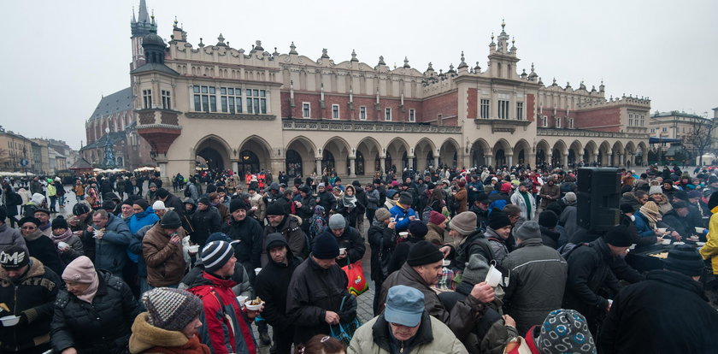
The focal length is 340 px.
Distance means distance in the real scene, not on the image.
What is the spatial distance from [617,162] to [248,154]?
44.2 m

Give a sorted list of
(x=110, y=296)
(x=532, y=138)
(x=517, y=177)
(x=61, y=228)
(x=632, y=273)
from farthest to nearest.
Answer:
(x=532, y=138)
(x=517, y=177)
(x=61, y=228)
(x=632, y=273)
(x=110, y=296)

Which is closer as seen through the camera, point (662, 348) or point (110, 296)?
point (662, 348)

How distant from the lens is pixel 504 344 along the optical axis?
2.15 metres

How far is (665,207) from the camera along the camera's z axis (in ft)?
22.4

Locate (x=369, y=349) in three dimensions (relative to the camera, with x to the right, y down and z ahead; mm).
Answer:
(65, 1040, 2074)

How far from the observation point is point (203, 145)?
25219 mm

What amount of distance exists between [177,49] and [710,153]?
6314 cm

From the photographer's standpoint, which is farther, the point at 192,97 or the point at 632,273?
the point at 192,97

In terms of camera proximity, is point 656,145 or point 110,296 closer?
point 110,296

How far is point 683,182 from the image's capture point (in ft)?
30.9

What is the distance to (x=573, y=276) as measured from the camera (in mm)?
3217

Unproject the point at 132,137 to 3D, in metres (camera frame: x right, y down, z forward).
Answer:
(-35.19, -6.19, 53.47)

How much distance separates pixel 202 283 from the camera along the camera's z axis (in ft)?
9.05

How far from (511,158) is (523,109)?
5.05 m

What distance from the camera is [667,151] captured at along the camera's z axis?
32656 mm

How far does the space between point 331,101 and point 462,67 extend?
12.6m

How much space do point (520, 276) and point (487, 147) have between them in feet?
107

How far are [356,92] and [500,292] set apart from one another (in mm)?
31642

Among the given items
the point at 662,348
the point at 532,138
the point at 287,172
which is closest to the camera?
the point at 662,348

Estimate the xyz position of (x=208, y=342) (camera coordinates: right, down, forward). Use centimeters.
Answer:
(-108, 119, 248)

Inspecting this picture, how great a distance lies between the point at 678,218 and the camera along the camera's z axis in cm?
629

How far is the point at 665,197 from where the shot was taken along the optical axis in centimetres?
688
